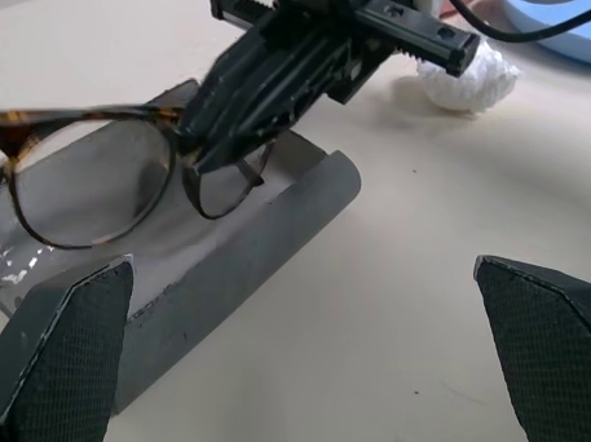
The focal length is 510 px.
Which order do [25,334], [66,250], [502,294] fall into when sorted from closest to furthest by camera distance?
[25,334] → [502,294] → [66,250]

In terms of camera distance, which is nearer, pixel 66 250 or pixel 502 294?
pixel 502 294

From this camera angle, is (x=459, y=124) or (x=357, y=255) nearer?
(x=357, y=255)

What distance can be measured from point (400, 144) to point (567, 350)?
9.62 inches

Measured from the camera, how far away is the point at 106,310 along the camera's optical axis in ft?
0.280

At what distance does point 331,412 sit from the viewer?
18.4 cm

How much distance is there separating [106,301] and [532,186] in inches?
10.12

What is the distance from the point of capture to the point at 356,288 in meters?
0.229

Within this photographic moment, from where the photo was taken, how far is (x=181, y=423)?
179mm

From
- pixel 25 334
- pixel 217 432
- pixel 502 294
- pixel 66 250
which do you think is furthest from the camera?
pixel 66 250

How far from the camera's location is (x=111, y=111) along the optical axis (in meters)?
0.171

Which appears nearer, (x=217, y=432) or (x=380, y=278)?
(x=217, y=432)

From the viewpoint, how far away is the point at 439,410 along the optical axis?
0.186 m

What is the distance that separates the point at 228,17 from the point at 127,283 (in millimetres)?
159

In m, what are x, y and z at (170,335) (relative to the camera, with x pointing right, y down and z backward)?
(-0.047, 0.043, -0.187)

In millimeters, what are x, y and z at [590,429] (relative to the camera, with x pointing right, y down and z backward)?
(39, 28, -70)

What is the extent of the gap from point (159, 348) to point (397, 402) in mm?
89

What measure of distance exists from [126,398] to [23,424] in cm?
13.4

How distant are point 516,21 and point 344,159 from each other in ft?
0.856

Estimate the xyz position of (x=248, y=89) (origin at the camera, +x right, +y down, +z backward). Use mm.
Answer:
(-16, -46, -180)

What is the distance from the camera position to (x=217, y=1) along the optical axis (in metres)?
0.220

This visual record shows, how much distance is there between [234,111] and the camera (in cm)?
17.7

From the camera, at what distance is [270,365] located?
0.652 feet
